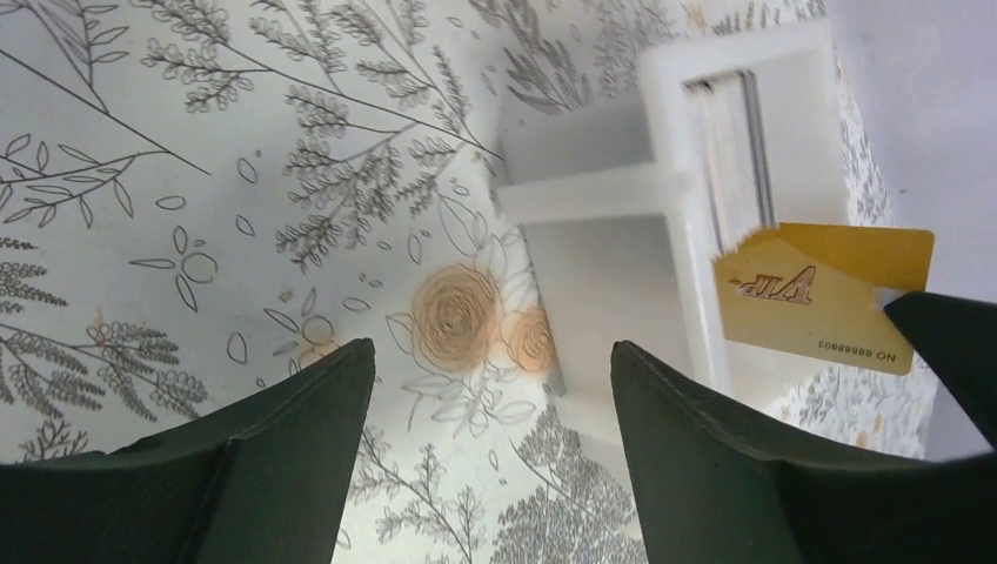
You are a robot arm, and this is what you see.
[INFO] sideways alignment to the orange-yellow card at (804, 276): Right 12cm.
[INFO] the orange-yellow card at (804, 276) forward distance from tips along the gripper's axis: 5cm.
